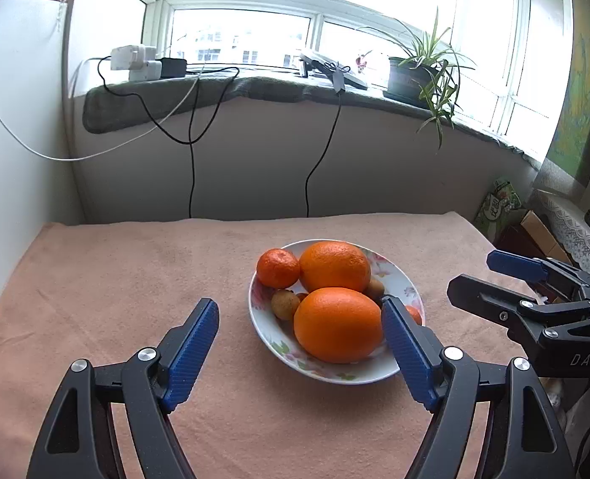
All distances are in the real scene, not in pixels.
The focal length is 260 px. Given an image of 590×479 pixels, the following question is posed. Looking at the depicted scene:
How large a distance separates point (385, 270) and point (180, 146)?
15.07 inches

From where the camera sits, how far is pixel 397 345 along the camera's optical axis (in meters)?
0.09

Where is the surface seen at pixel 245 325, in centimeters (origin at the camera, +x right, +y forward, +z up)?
(-4.8, 23.7, -8.3)

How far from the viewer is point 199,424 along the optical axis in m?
0.15

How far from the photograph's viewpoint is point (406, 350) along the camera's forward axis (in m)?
0.08

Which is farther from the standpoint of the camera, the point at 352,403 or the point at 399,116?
the point at 399,116

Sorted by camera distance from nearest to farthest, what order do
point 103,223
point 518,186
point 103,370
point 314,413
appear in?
point 103,370
point 314,413
point 103,223
point 518,186

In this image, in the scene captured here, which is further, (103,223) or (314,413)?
(103,223)

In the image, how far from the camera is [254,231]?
0.35 metres

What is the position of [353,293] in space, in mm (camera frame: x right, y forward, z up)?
(48, 204, -44)

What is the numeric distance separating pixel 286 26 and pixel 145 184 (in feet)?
3.33

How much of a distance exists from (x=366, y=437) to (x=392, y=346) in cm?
13.0

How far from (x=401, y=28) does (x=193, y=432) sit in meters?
1.57

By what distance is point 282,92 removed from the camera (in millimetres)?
400

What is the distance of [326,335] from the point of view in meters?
0.18

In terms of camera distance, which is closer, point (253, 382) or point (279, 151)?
point (253, 382)

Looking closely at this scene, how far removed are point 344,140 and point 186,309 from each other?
16.32 inches

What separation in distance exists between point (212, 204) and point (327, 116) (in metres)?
0.28

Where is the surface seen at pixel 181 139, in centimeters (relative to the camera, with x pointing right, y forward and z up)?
(-20.0, 39.7, 17.3)

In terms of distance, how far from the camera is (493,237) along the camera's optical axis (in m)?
0.71

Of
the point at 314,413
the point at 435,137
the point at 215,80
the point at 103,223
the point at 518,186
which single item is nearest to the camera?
the point at 314,413

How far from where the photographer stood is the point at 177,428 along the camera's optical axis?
0.14 meters

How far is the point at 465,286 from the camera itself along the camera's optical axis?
0.386ft
